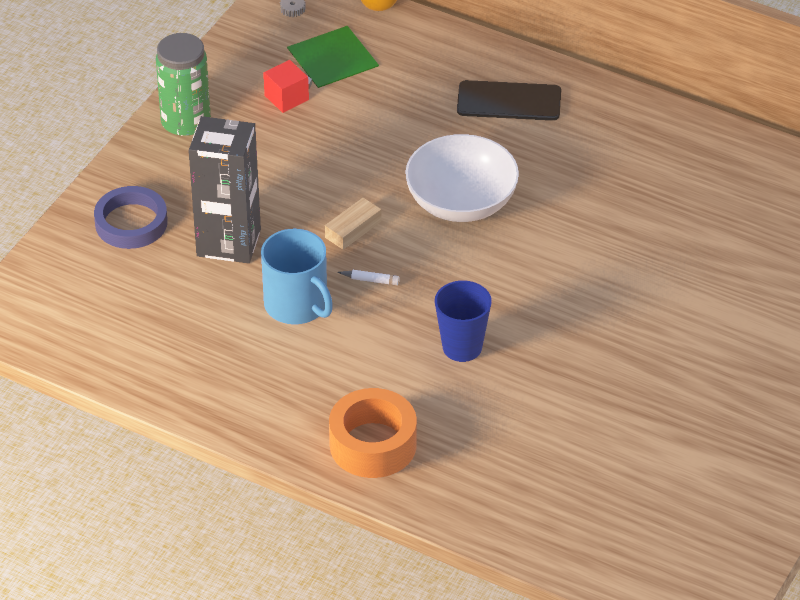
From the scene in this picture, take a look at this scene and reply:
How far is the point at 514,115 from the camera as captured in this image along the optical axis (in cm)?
433.4

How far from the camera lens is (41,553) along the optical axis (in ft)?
15.251

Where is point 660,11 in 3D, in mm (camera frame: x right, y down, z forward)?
(374, -414, 4311)

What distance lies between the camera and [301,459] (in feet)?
12.757

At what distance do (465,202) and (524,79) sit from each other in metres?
0.278

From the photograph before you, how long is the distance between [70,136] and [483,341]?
151.5cm

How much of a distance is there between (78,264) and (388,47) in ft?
2.035

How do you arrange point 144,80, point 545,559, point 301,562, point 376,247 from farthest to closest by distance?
point 144,80
point 301,562
point 376,247
point 545,559

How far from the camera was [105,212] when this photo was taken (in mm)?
4194

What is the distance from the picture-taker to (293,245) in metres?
4.066

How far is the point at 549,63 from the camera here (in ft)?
14.513

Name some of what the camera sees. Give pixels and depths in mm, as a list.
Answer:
- cup [462,318]: 4023 mm
- phone [509,100]: 4355 mm

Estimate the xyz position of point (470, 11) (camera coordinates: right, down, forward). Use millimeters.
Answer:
(106, -433, 4504)

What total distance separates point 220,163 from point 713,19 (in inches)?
30.11

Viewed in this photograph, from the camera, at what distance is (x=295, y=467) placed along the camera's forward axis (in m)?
3.879

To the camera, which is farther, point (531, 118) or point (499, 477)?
point (531, 118)

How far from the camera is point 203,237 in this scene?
411.7cm

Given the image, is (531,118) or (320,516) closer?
(531,118)
